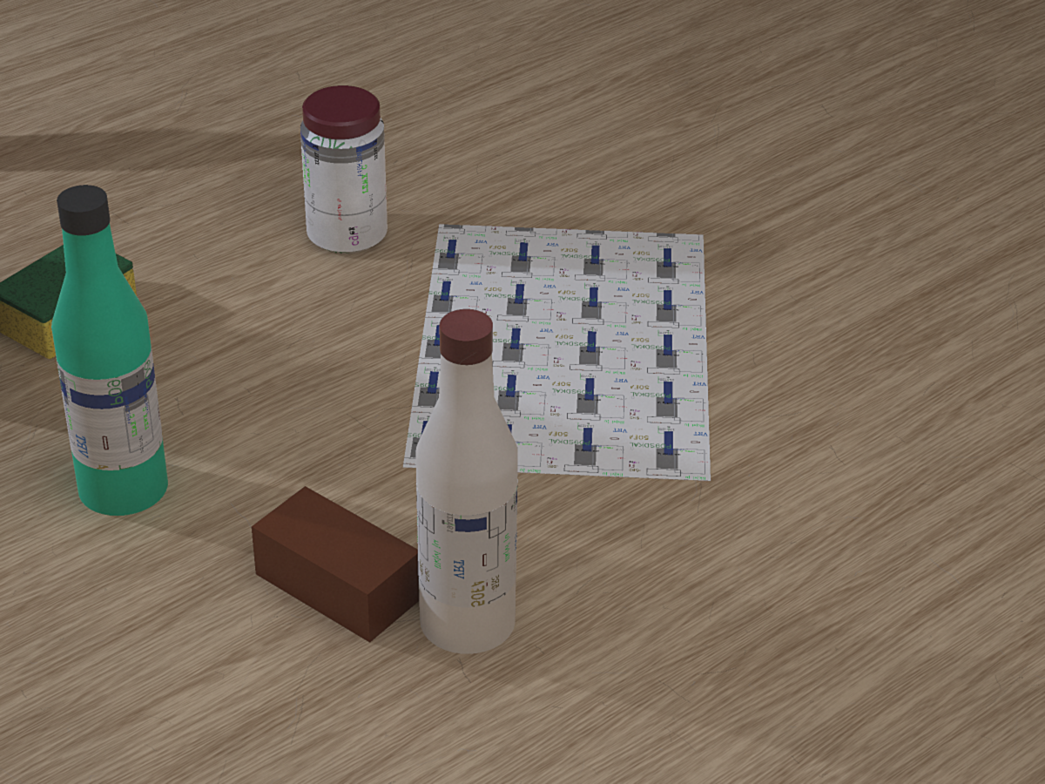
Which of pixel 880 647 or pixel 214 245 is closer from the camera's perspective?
pixel 880 647

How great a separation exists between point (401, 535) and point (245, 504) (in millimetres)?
109

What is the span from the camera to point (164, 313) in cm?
154.0

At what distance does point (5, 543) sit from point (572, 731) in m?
0.400

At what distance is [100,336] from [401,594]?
0.246 m

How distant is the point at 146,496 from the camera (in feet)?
4.470

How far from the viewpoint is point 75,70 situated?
71.60 inches

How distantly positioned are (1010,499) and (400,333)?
45.7 centimetres

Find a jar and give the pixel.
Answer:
(344, 169)

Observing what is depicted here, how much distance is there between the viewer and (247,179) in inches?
66.35

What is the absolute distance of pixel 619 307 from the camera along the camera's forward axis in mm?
1552

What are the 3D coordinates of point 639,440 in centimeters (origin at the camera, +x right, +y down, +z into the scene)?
(8.2, 3.4, 143.1)

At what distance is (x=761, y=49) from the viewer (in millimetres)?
1866

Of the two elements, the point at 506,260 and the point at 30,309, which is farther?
the point at 506,260

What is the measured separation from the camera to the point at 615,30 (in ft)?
6.200

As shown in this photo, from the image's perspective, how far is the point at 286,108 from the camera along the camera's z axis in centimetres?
177.3

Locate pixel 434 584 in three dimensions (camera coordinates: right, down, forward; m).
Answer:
(-0.053, 0.116, 1.242)

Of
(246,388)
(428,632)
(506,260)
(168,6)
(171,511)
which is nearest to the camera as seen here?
(428,632)
